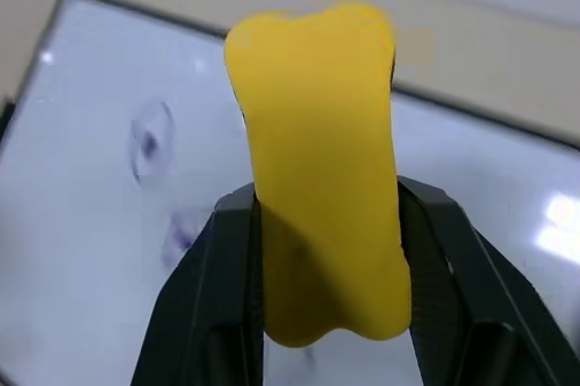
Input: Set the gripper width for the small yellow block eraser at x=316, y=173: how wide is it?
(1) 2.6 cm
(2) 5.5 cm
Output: 1
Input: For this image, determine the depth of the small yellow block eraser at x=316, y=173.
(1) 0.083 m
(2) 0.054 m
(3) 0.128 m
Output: 1
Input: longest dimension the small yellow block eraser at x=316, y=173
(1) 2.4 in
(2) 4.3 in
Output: 1
